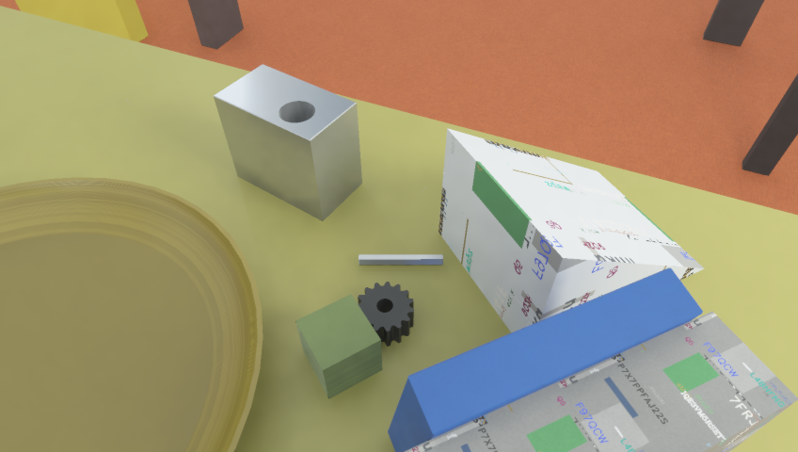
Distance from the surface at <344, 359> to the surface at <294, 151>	128 mm
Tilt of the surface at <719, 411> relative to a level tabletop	0°
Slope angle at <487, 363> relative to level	12°
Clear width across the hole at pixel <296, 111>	21 mm
